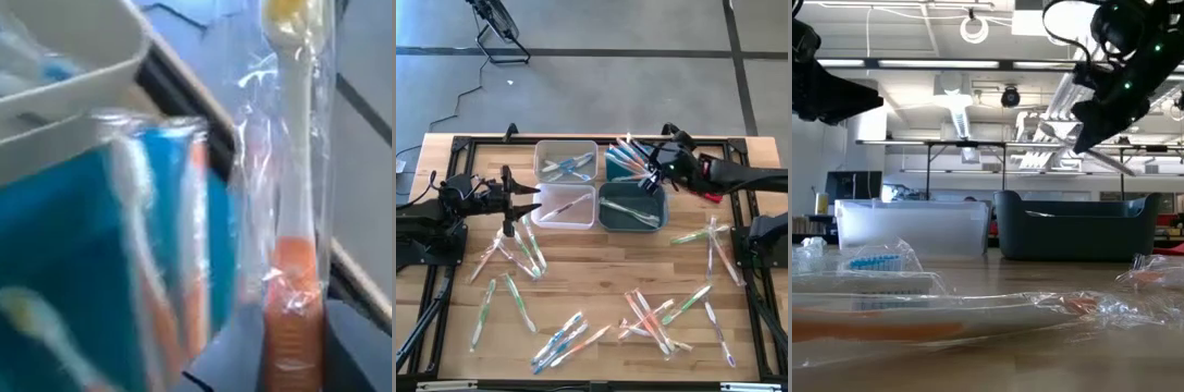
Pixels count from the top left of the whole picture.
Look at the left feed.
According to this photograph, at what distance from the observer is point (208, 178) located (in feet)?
0.825

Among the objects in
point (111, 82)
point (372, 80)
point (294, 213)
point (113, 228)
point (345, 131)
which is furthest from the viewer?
point (372, 80)

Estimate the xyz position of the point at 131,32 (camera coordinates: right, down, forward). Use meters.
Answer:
(-0.031, -0.081, 0.281)

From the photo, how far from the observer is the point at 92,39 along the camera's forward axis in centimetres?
30.9

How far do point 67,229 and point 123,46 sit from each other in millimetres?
98

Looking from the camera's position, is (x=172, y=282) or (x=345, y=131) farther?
(x=345, y=131)

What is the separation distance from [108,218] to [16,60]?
9.7 centimetres

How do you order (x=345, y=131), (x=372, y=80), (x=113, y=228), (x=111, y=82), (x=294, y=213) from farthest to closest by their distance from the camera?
(x=372, y=80), (x=345, y=131), (x=113, y=228), (x=111, y=82), (x=294, y=213)

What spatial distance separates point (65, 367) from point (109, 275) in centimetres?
6.0

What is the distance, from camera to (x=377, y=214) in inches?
61.91

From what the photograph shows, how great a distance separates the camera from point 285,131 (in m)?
0.101

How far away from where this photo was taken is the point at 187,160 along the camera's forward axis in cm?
25.0

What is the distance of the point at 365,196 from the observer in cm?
160.3

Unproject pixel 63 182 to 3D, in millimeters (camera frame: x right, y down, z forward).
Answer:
(-57, -6, 246)

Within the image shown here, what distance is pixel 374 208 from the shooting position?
5.200ft

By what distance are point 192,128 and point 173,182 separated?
28 mm

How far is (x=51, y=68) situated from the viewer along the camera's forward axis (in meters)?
0.289

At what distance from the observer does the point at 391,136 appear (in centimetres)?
179.5

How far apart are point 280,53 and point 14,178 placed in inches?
8.40

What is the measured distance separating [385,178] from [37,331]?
1578 mm

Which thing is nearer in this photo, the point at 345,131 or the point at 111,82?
the point at 111,82

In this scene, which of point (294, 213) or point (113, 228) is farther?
point (113, 228)

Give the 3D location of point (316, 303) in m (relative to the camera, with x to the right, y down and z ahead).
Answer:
(0.021, 0.019, 0.093)
